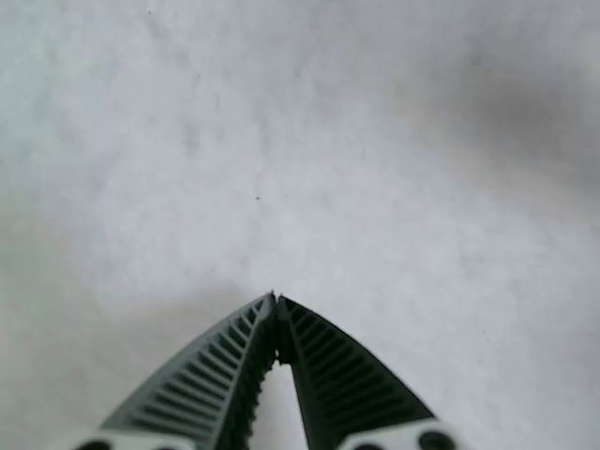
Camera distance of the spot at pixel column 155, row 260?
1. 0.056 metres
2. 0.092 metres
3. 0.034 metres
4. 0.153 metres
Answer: 4.
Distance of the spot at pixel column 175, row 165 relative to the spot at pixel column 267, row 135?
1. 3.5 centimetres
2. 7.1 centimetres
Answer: 1.
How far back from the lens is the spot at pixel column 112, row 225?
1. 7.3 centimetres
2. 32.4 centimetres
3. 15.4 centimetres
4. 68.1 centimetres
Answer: 3.
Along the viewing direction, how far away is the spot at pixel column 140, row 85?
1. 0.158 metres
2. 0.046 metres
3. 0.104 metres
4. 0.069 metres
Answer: 1.
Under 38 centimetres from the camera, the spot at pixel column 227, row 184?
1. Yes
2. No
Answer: 1.
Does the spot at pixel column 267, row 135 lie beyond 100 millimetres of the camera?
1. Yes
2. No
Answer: 1.
